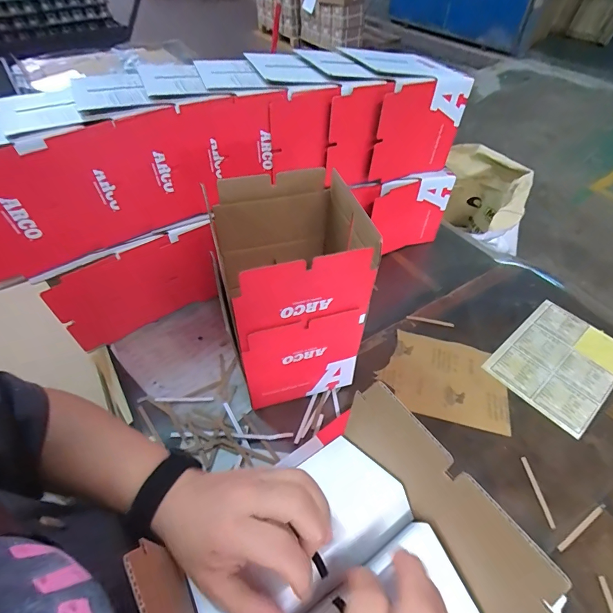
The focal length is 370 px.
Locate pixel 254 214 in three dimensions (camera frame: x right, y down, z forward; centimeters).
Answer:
(-7.6, -13.5, 54.0)

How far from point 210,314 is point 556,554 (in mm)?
664

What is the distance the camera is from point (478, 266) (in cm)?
82.9

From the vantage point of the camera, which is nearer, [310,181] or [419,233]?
[310,181]

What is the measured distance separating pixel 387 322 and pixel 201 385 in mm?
373

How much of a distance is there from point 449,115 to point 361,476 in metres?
0.67

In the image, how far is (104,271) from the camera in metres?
0.61

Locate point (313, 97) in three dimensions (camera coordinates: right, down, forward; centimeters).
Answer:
(1.1, -33.3, 58.5)

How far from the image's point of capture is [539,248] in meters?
1.93

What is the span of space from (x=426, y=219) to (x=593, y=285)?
1570mm

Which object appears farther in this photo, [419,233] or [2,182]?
[419,233]

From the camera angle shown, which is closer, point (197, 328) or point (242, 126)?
point (242, 126)

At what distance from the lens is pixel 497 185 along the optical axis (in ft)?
4.43

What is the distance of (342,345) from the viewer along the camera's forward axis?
540 millimetres

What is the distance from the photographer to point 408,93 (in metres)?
0.63

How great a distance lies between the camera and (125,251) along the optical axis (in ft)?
2.01

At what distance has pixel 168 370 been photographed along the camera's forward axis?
26.18 inches

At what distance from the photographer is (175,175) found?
1.921 ft

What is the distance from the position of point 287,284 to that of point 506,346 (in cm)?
51.1

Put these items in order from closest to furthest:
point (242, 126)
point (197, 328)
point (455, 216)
point (242, 126) → point (197, 328) → point (455, 216)

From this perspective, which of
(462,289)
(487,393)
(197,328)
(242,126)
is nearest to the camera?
(242,126)

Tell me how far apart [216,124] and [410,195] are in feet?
1.40

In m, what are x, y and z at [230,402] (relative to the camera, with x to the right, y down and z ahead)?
(-0.130, 0.164, 0.631)
